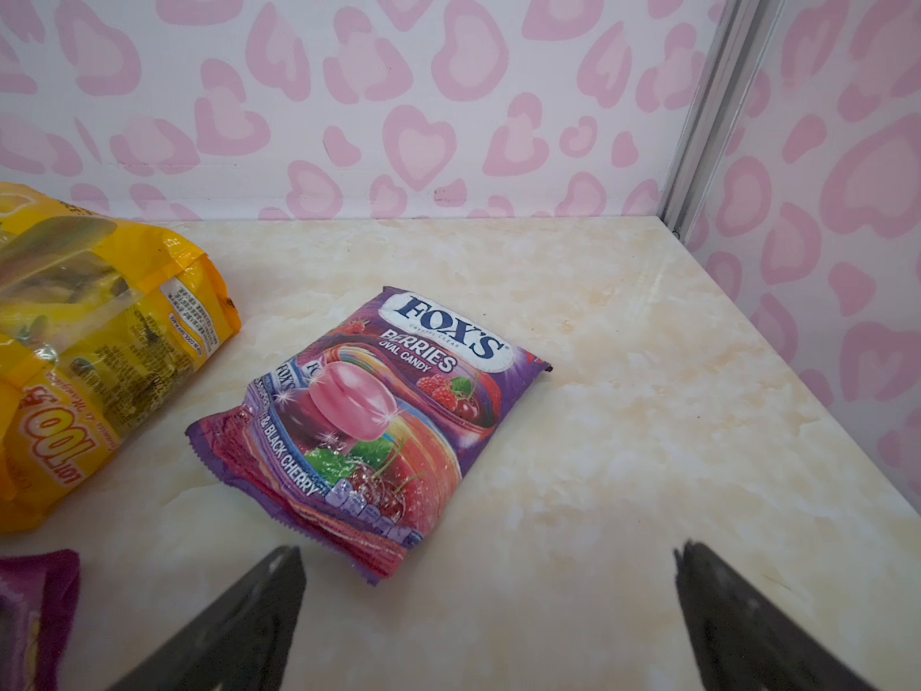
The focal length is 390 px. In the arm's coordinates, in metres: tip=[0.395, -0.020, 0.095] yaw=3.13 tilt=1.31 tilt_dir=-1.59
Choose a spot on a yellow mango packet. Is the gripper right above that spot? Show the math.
Yellow mango packet: at (85, 308)
Spot straight below the gripper: (477, 658)
Error right in the image ≈ -0.184 m
Error up in the image ≈ 0.109 m
Image right, in the arm's axes = (cos(yaw), sin(yaw)) = (cos(3.13), sin(3.13)) = (-1.000, 0.012)
Image up, in the arm's axes = (-sin(yaw), cos(yaw)) = (-0.012, -1.000)
Move = error right * image right + error up * image up = -0.184 * (-1.000, 0.012) + 0.109 * (-0.012, -1.000) = (0.183, -0.111) m
New position = tip + move = (0.395, -0.020) + (0.183, -0.111) = (0.578, -0.131) m
Length of the move = sqrt(0.183^2 + (-0.111)^2) = 0.214 m
Lined up (within 0.02 m)? 0.214 >= 0.02, so no
